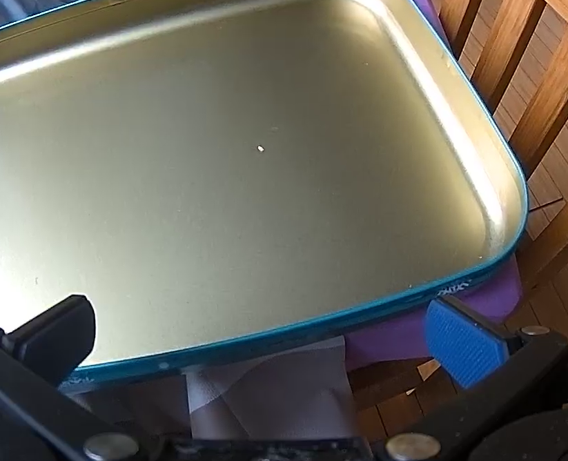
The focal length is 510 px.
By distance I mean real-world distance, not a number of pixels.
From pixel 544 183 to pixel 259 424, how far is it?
2.028ft

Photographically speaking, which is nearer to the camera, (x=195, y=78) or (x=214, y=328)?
(x=214, y=328)

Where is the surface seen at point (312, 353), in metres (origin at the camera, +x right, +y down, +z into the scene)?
(0.012, 0.051, 0.211)

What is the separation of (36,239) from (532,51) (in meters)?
0.870

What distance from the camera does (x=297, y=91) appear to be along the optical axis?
24.4 centimetres

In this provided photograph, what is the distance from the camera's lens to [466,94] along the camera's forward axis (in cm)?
20.5

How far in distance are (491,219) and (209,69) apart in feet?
0.511

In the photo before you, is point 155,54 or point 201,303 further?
point 155,54

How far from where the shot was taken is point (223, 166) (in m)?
0.226

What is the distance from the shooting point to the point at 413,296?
0.161m

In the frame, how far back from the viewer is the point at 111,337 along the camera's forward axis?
0.626 ft

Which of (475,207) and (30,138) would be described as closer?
(475,207)

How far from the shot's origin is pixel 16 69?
259mm

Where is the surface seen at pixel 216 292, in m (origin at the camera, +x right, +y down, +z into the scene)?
(-0.026, 0.024, 0.199)

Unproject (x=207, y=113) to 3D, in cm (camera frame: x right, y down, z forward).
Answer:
(-3.7, -5.6, 24.0)

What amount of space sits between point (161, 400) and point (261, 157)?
4.44 inches

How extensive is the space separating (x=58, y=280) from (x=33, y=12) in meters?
0.282

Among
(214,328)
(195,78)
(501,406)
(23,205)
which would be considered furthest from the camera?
(195,78)

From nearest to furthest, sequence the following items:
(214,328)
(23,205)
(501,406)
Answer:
(501,406) < (214,328) < (23,205)

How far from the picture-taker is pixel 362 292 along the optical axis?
197 mm

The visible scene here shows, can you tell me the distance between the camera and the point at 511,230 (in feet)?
0.602

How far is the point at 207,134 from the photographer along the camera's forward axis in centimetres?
23.5

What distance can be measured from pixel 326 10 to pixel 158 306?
18.5 centimetres
